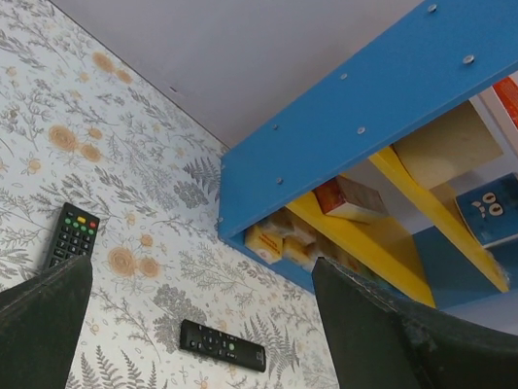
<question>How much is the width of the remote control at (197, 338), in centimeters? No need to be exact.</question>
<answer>4 cm</answer>
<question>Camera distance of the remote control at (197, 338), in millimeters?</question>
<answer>489 mm</answer>
